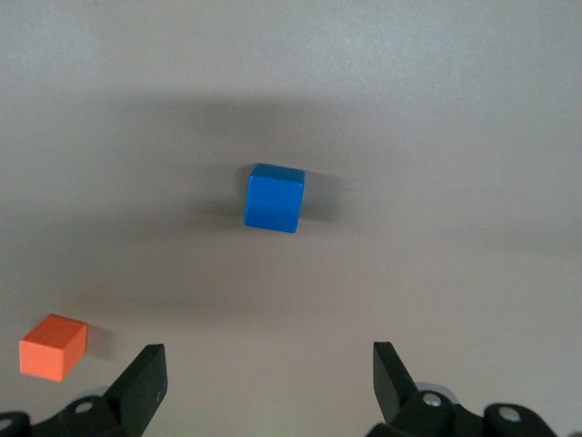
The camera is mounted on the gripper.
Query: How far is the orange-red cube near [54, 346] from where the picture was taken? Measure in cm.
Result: ~40.5 cm
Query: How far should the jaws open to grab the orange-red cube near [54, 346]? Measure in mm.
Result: ~74 mm
